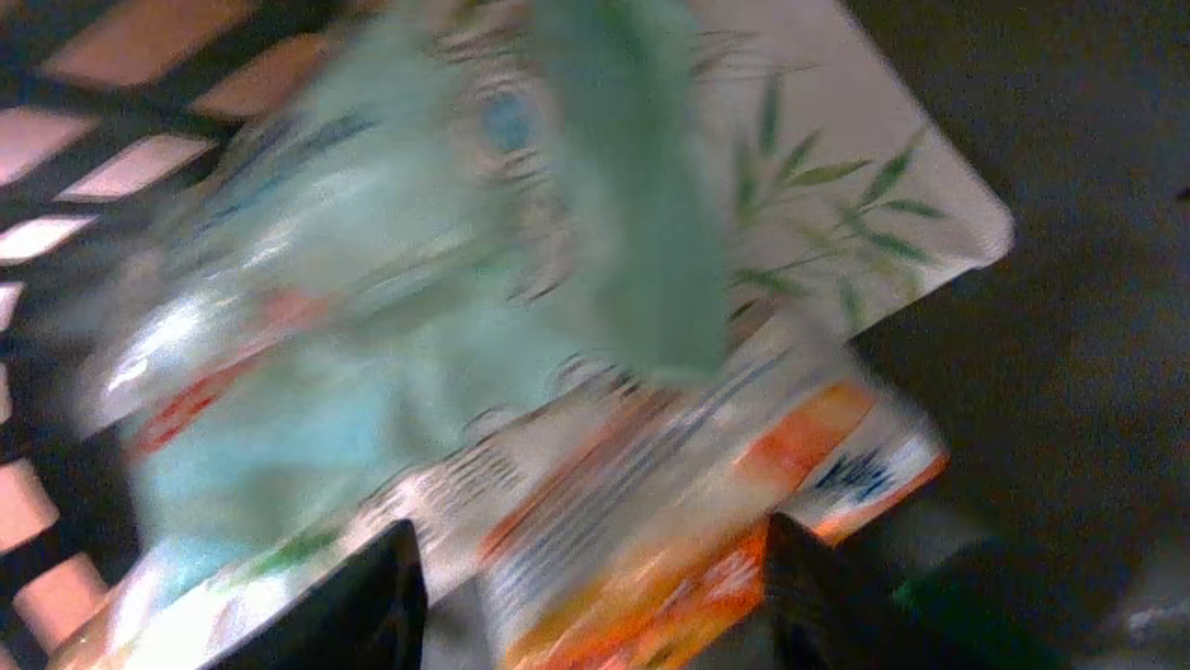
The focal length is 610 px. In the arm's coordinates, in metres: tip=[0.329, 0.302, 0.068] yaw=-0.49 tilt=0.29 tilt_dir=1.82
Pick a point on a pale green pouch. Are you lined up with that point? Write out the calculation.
Pale green pouch: pixel (430, 244)
Going straight down, the gripper lands at: (589, 549)
Gap right in the image ≈ -0.019 m
Gap up in the image ≈ 0.048 m
Image right, in the arm's axes = (cos(yaw), sin(yaw)) = (cos(-0.49), sin(-0.49)) = (0.882, -0.471)
Image up, in the arm's axes = (-sin(yaw), cos(yaw)) = (0.471, 0.882)
Move = gap right · image right + gap up · image up = -0.019 · (0.882, -0.471) + 0.048 · (0.471, 0.882) = (0.006, 0.051) m
New position = tip + move = (0.329, 0.302) + (0.006, 0.051) = (0.335, 0.353) m
Distance to move = √(0.006² + 0.051²) = 0.051 m
Lined up (within 0.02 m)? 0.051 ≥ 0.02, so no
